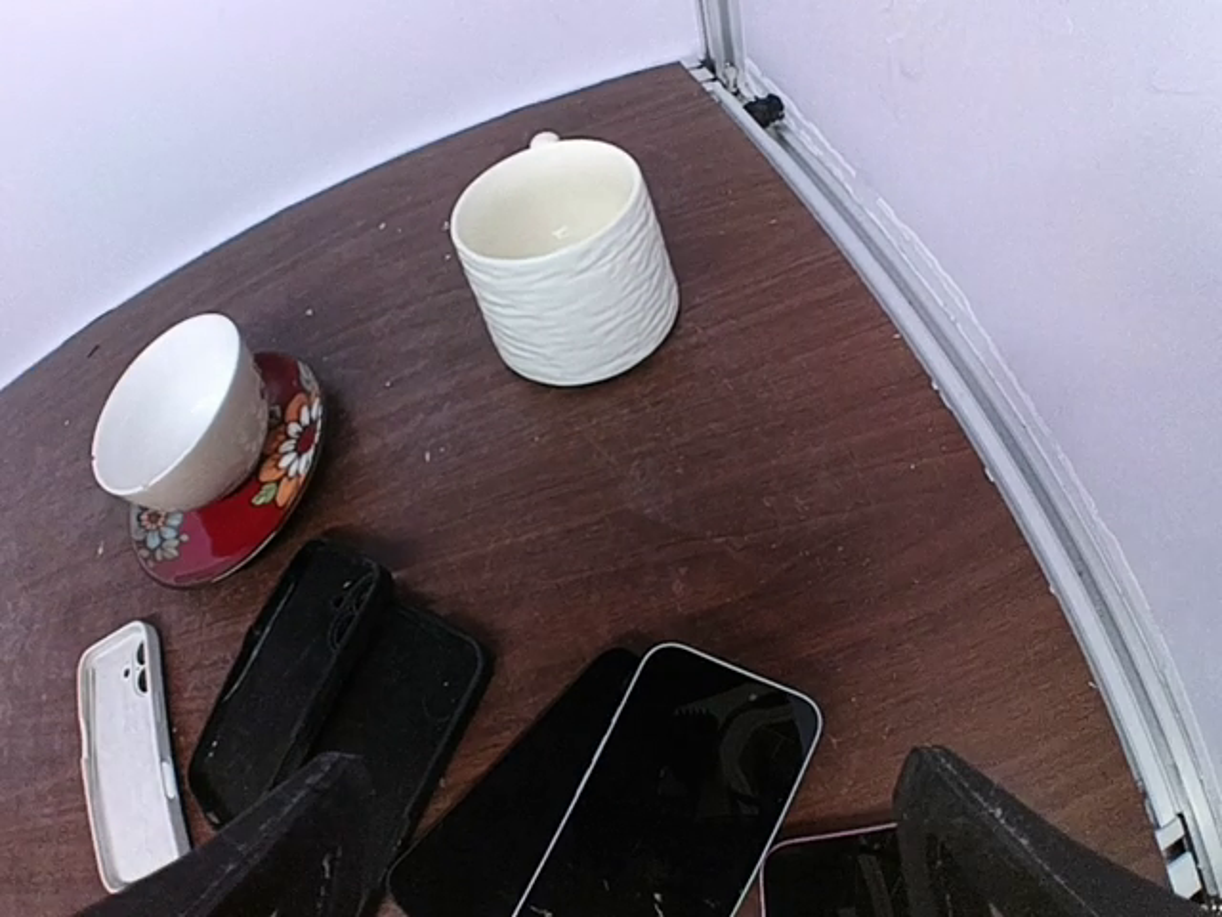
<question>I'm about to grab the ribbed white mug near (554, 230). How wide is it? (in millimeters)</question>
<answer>about 88mm</answer>
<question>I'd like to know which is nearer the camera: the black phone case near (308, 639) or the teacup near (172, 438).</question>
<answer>the black phone case</answer>
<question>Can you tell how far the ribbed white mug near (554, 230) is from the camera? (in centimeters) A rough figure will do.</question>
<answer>about 30cm</answer>
